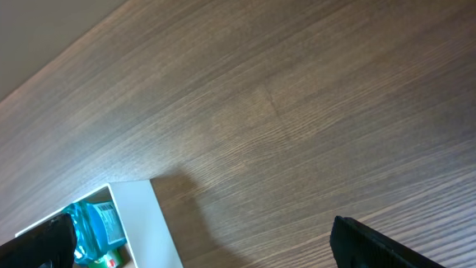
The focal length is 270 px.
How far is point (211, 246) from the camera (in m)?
0.39
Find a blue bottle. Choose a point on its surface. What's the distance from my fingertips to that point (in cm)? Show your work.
Where the fingertips would meet: at (209, 227), depth ≈ 9.5 cm
Blue bottle: at (100, 232), depth ≈ 34.0 cm
Forward = object depth - fingertip depth = 34.0 - 9.5 = 24.5 cm
Right of the fingertips ≈ -14.1 cm
Down from the fingertips ≈ 9.8 cm
Straight-line distance = √(forward² + right² + down²) = √(24.5² + (-14.1)² + 9.8²) = 29.9 cm
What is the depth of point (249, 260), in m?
0.37
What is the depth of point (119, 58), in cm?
49.4
